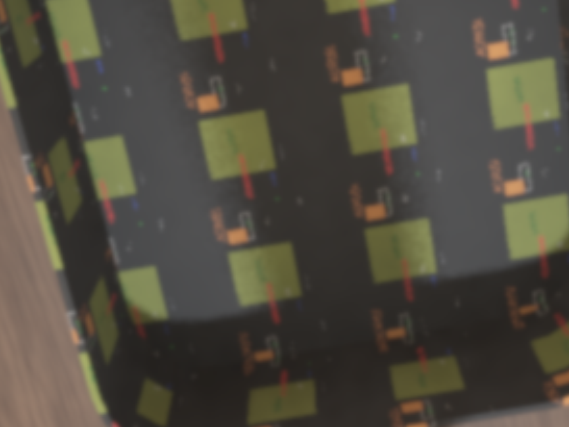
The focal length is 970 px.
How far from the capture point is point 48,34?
43.1cm

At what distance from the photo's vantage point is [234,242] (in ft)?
1.57

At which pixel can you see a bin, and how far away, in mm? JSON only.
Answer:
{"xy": [307, 42], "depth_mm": 442}

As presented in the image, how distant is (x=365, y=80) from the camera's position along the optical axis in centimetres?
44.9

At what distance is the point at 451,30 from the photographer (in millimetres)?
440
